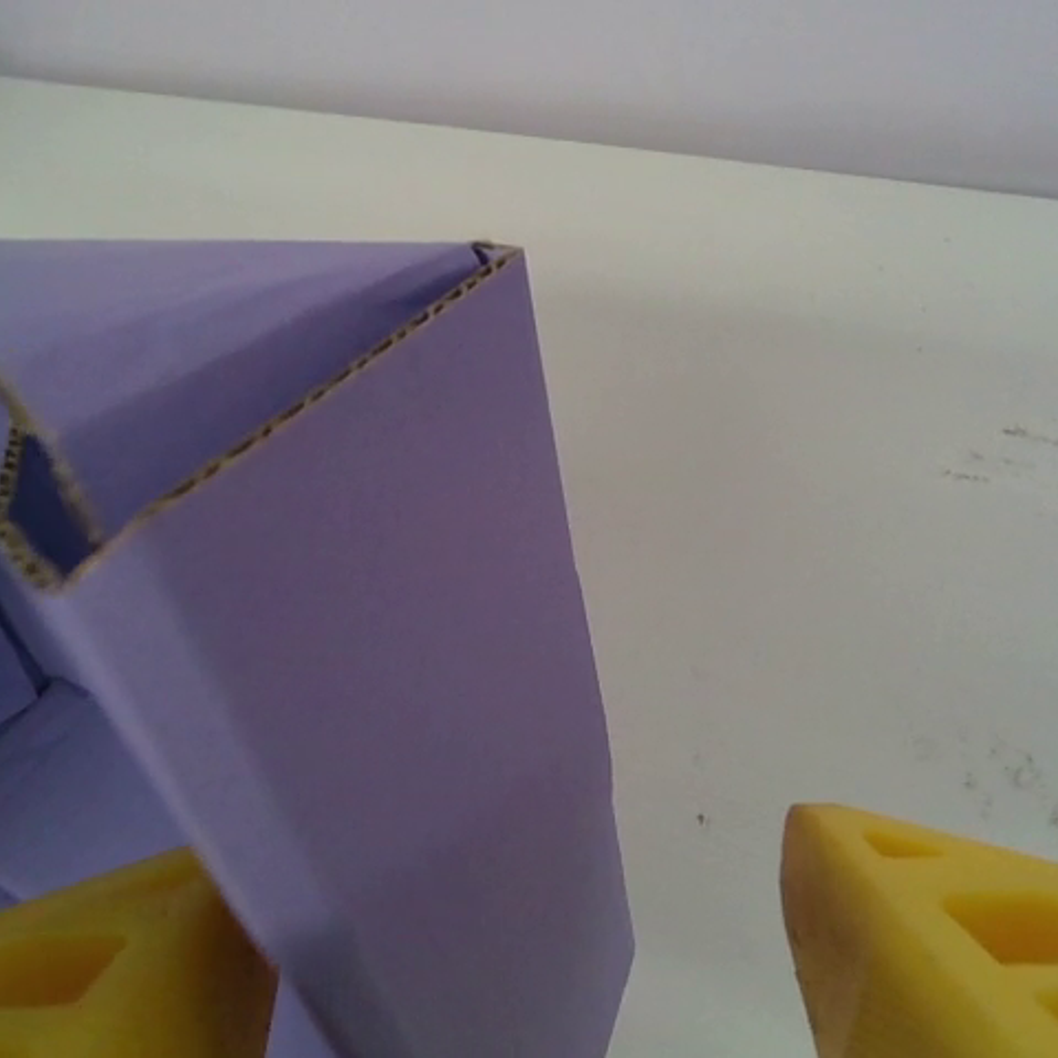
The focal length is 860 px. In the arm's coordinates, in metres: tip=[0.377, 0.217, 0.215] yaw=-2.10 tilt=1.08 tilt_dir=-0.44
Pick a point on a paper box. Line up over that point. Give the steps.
Paper box: pixel (349, 574)
Going straight down, the gripper lands at: (623, 1028)
Offset right in the picture ≈ -0.006 m
Offset up in the picture ≈ 0.010 m
Picture right, in the arm's axes = (cos(yaw), sin(yaw)) = (cos(-2.10), sin(-2.10)) = (-0.505, -0.863)
Picture up, in the arm's axes = (-sin(yaw), cos(yaw)) = (0.863, -0.505)
Move = offset right · picture right + offset up · picture up = -0.006 · (-0.505, -0.863) + 0.010 · (0.863, -0.505) = (0.012, 0.000) m
Target = tip + move = (0.377, 0.217) + (0.012, 0.000) = (0.389, 0.217) m
Length of the move = √(0.012² + 0.000²) = 0.012 m
Lined up before the move (within 0.02 m)? 0.012 < 0.02, so yes
